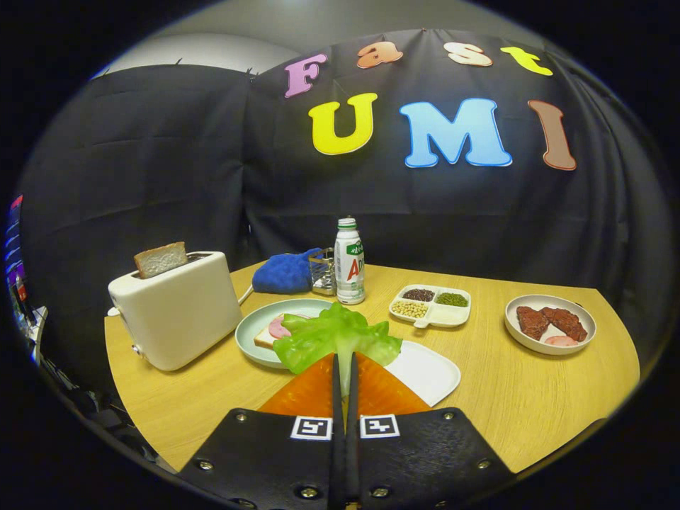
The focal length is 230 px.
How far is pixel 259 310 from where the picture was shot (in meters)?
0.424

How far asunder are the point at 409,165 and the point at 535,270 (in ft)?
1.888

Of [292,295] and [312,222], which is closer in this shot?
[292,295]

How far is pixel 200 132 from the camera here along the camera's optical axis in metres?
0.853

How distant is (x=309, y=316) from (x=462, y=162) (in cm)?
65.8

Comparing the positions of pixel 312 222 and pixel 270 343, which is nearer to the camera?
pixel 270 343

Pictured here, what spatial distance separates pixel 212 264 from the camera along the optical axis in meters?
0.349

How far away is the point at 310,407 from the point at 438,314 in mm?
369

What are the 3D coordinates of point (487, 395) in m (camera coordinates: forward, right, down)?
(0.179, 0.172, 0.188)

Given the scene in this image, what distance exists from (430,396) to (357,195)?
29.67 inches

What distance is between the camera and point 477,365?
242 mm

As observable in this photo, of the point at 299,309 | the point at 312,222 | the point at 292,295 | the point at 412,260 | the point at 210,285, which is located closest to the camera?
the point at 210,285

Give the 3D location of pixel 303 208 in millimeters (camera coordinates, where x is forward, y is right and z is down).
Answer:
(958, -155, -226)

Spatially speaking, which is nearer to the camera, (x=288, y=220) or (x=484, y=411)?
(x=484, y=411)

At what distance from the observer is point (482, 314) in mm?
371

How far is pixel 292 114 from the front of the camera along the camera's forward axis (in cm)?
87.9

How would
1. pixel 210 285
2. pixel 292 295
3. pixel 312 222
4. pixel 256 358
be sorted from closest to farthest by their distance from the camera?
1. pixel 256 358
2. pixel 210 285
3. pixel 292 295
4. pixel 312 222

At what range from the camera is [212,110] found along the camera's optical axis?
85.0 cm

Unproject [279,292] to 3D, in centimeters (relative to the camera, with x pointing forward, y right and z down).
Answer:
(56.2, -15.3, 10.6)

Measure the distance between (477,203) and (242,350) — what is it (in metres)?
0.729

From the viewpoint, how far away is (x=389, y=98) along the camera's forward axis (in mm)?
648

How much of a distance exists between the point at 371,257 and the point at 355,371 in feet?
2.433

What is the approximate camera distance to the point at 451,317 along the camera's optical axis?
14.44 inches
